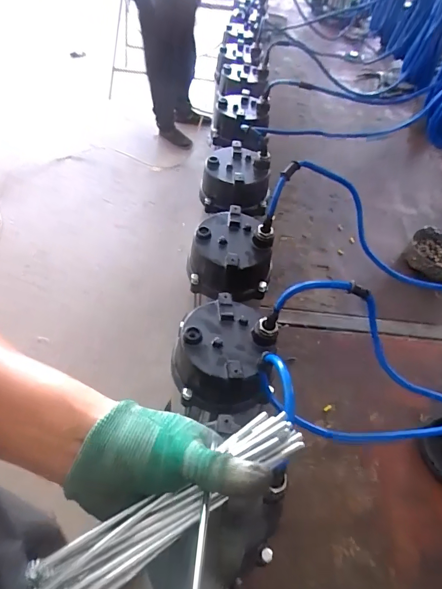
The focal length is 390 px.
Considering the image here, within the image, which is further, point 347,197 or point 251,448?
point 347,197

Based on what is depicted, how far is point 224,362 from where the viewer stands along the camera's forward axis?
42.4 centimetres

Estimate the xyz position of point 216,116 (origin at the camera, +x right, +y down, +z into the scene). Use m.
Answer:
(-0.008, -0.355, 0.791)

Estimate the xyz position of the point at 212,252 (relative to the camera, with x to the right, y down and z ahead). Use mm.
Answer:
(-11, -57, 534)

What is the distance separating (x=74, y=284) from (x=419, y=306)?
1484 mm

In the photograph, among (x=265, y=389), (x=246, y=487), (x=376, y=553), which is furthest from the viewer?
(x=376, y=553)

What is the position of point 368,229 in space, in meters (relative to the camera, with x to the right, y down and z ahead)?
(0.402, -0.178, 1.074)

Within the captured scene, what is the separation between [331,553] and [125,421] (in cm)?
44.1

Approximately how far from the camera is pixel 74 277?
1.86m

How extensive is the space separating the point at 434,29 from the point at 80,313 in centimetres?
157.2

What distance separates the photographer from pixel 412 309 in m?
0.86

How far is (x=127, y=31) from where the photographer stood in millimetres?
2344

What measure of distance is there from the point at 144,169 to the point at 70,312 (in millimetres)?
901

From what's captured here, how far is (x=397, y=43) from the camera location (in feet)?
2.76

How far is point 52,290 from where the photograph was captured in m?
1.79

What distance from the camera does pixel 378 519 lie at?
1.817 feet

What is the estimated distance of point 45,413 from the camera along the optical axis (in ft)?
0.94

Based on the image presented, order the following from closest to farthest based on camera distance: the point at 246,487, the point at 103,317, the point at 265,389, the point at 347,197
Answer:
1. the point at 246,487
2. the point at 265,389
3. the point at 347,197
4. the point at 103,317

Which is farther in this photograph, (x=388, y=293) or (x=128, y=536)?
(x=388, y=293)

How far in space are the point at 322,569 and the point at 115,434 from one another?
444 mm

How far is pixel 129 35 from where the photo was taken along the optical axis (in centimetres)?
235.5

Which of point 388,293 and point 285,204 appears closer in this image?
point 388,293

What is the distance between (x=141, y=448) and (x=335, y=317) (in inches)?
23.77
